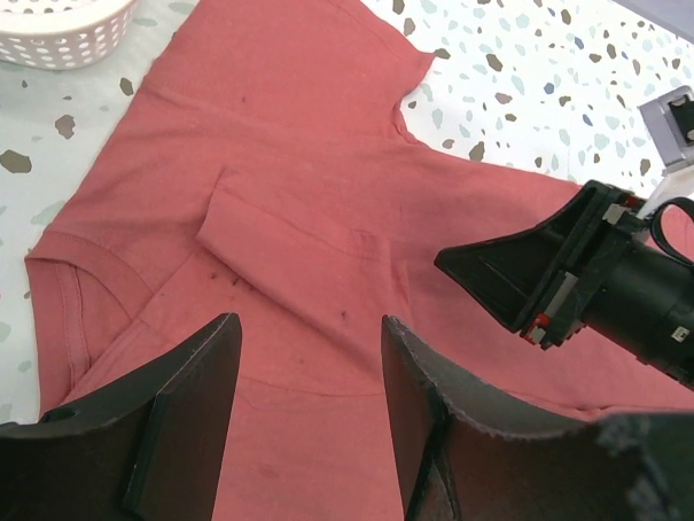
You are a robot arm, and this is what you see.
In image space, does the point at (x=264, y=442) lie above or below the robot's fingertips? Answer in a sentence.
The point at (x=264, y=442) appears below the robot's fingertips in the picture.
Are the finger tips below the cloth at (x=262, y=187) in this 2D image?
Yes.
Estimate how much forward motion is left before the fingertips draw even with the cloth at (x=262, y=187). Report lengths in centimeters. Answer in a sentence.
For the fingertips to be even with the cloth, the arm must advance 18.0 cm.
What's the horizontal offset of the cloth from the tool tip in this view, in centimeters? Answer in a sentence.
Seen from the wrist camera, the cloth is offset from the fingertips by 4.5 cm left.
